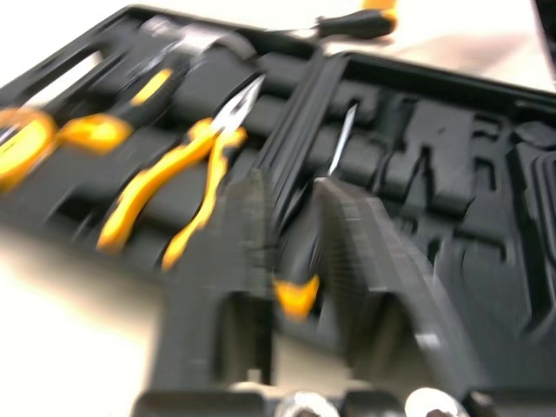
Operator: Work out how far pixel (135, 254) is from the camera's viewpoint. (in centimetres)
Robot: 16.7 centimetres.
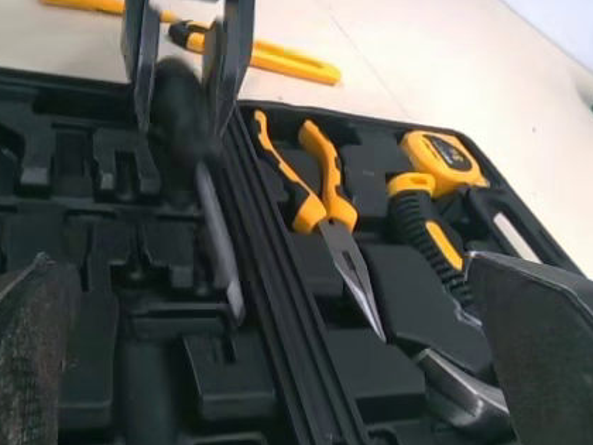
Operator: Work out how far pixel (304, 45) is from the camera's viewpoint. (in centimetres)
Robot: 50.5 centimetres.
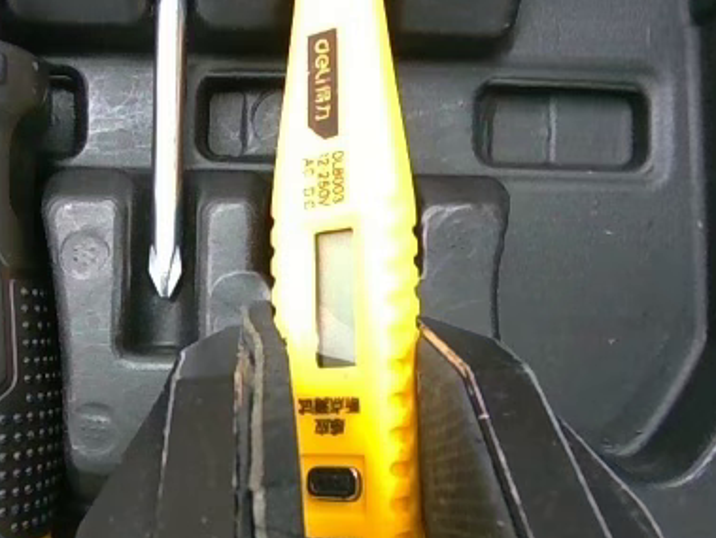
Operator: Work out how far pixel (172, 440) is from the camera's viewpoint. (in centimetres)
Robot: 6.7 centimetres.
